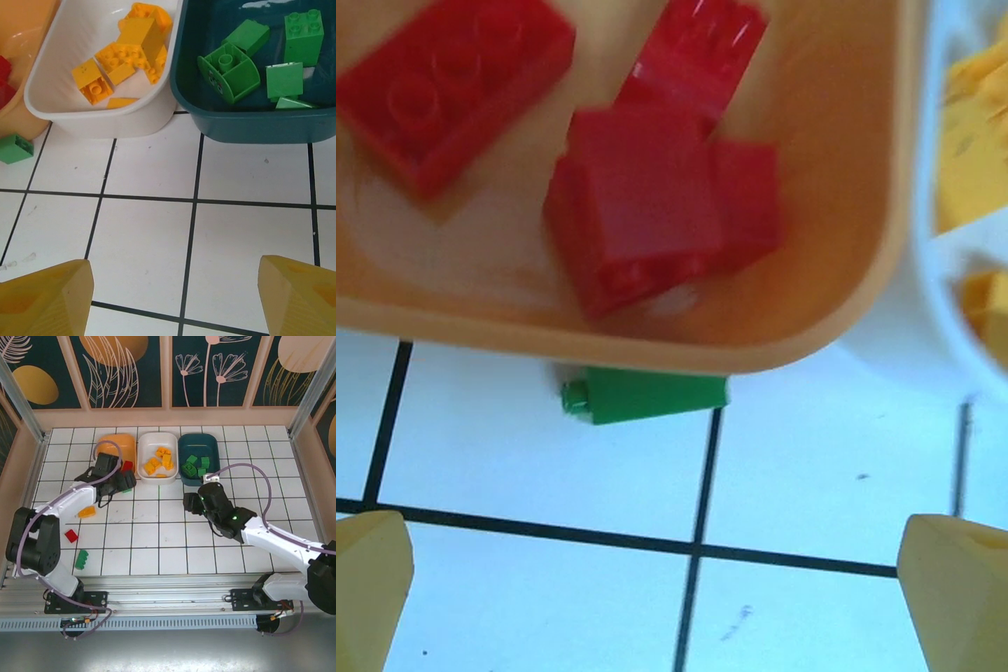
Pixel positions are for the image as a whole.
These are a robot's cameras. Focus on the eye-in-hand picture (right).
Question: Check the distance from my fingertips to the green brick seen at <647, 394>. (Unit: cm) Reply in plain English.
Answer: Something like 6.2 cm.

